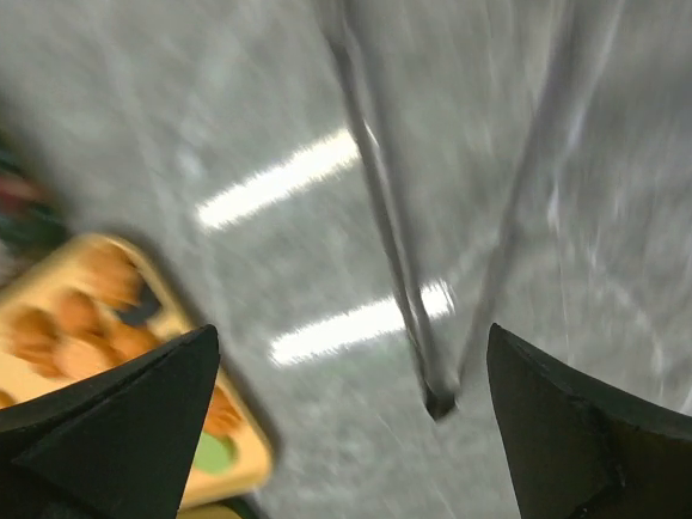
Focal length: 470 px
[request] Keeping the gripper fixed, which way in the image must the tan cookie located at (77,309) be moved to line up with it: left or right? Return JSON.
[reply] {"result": "right"}
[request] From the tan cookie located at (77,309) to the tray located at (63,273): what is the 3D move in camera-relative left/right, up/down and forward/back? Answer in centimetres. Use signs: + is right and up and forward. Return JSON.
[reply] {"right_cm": -0.8, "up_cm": 2.7, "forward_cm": -0.4}
